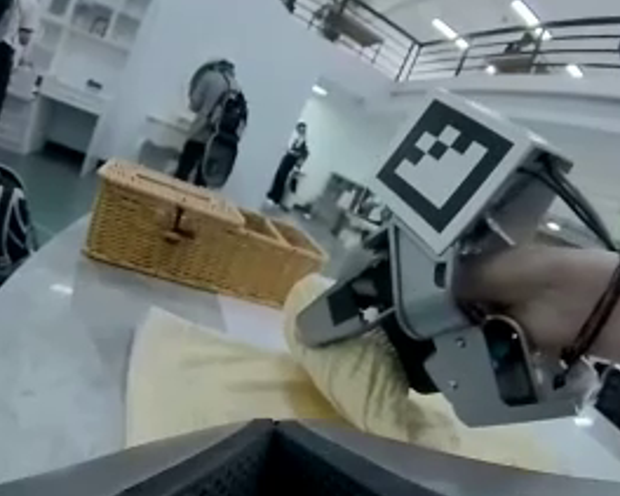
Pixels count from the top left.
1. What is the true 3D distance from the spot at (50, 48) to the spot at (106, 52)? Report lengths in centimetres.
56.8 centimetres
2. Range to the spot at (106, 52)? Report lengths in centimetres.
286.9 centimetres
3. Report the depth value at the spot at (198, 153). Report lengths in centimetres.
310.2 centimetres
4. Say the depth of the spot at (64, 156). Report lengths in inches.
122.5 inches
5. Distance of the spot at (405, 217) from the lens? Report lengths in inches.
6.8 inches
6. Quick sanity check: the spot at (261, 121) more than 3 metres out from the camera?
Yes
